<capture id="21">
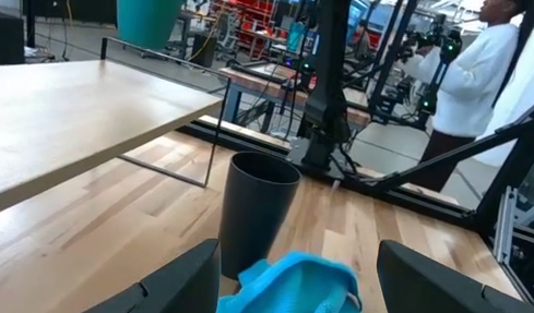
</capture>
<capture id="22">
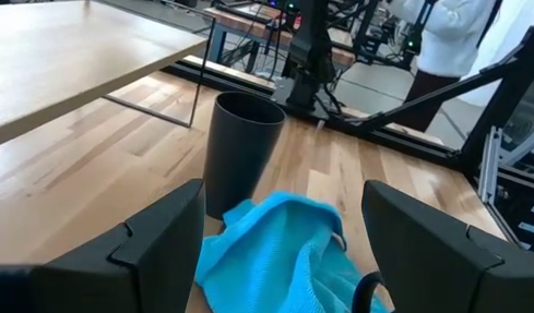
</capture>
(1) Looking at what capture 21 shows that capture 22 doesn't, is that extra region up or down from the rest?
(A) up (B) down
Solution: A
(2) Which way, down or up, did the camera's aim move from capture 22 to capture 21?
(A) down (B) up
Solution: B
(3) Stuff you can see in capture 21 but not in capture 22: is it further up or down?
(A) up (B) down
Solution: A
